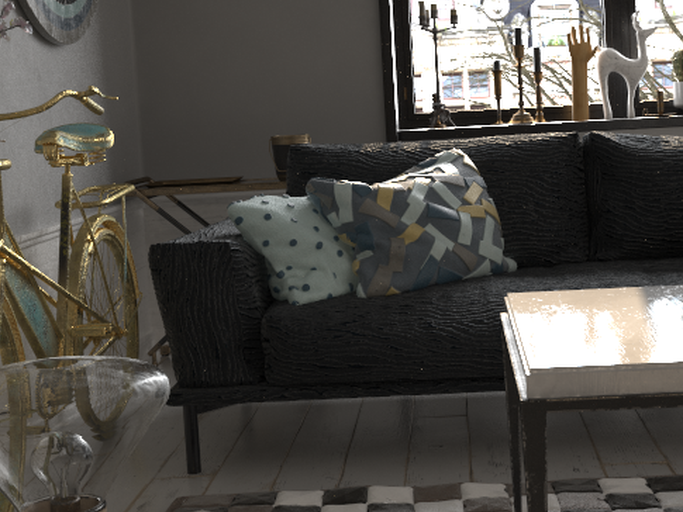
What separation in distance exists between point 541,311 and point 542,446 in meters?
0.50

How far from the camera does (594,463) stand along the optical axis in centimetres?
301

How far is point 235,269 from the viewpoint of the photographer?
3112 mm

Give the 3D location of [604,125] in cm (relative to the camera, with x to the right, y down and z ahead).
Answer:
(98, -49, 459)

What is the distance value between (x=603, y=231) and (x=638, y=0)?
107ft

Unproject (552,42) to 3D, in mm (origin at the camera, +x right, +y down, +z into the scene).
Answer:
(5972, -6031, 34760)

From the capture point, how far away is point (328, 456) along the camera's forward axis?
3230mm

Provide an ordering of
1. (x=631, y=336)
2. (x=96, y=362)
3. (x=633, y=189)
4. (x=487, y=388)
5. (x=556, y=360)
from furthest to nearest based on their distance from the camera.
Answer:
(x=633, y=189), (x=487, y=388), (x=96, y=362), (x=631, y=336), (x=556, y=360)

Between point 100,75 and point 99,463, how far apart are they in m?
2.26

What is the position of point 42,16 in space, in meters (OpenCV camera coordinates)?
(-0.85, -0.69, 3.59)

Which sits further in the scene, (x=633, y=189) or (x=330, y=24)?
(x=330, y=24)

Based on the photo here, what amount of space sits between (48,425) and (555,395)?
0.92m

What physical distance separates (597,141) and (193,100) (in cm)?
175

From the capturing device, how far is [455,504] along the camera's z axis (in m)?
2.71

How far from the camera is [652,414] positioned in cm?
343

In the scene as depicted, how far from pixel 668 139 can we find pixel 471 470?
1189 millimetres

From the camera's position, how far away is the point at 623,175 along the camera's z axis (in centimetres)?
351

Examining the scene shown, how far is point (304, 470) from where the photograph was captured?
10.2ft

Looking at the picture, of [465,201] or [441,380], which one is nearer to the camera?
[441,380]

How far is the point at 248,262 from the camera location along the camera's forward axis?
318 cm

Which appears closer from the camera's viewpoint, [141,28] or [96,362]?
[96,362]

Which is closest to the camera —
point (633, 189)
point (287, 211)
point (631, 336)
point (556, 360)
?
point (556, 360)

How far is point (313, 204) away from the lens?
3.34m
